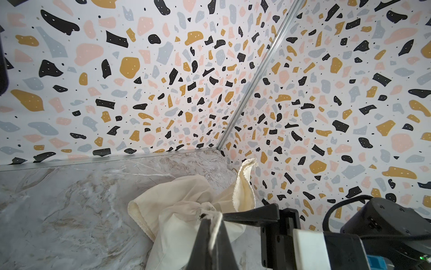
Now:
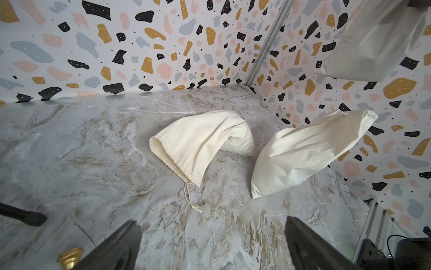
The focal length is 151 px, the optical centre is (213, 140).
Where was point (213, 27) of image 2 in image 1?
[191, 112]
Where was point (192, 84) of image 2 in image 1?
[171, 147]
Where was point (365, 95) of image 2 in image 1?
[299, 169]
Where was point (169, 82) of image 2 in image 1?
[151, 147]
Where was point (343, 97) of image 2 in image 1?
[286, 168]
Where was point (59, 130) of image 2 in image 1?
[46, 192]
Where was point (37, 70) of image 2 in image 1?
[41, 140]
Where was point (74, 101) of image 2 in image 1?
[64, 164]
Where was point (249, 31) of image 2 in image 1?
[218, 114]
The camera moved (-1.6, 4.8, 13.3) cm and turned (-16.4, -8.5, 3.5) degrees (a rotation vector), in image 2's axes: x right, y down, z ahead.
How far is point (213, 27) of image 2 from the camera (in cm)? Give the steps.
Same point in image 1: (191, 112)
Lens distortion: small, but non-square pixels can throw off triangulation
Estimated depth: about 52.9 cm
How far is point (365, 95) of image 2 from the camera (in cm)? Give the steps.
Same point in image 1: (299, 169)
Lens distortion: small
With the camera's turn undone = (299, 169) rotated by (16.4, 8.5, -3.5) degrees = (331, 120)
Parallax in x = 331 - 365 = -34 px
Pixels from centre = 331 - 213 = 118 px
Depth = (focal length * move right - pixels from centre * move ahead) / parallax = (151 * (-1.6) - 118 * 13.3) / (-34) = (-241.6 - 1569.4) / (-34) = -1811 / (-34) = 53.3 cm
